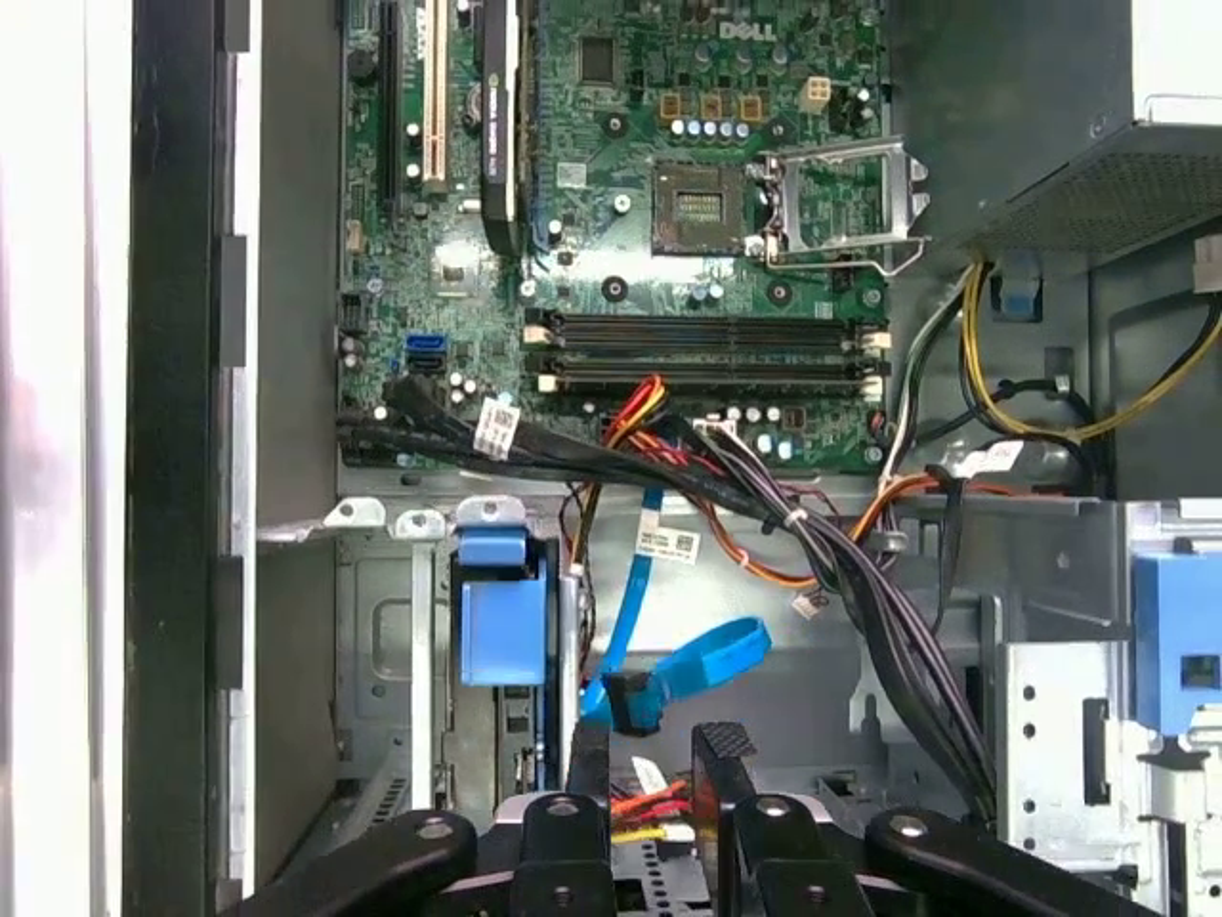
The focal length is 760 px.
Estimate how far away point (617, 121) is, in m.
0.34
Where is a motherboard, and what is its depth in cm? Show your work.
Position in the image: (583, 180)
Opposite edges: (342, 236), (877, 236)
Span in pixels = 877 - 342 = 535 px
True span ~ 23.2 cm
Distance from the camera = focal length * true span / span in pixels = 760 * 23.2 / 535 = 33.0 cm
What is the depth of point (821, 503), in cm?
34.8
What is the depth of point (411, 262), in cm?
33.2
